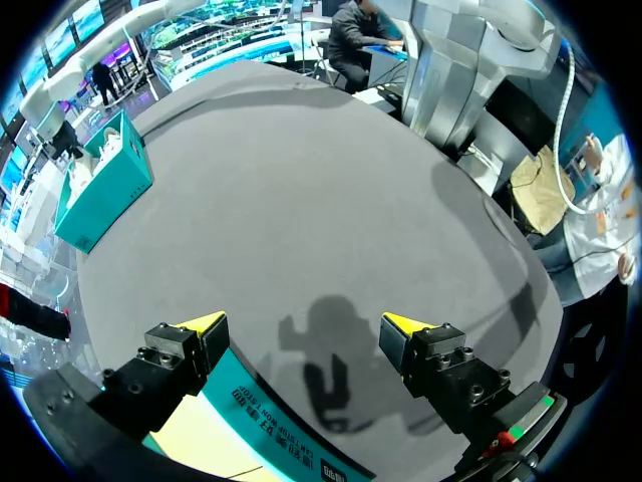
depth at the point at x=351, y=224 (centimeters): 35.5
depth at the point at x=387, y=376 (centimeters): 25.6
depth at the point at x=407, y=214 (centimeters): 36.3
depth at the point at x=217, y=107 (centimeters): 52.3
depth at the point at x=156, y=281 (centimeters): 31.1
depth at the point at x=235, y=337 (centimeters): 28.1
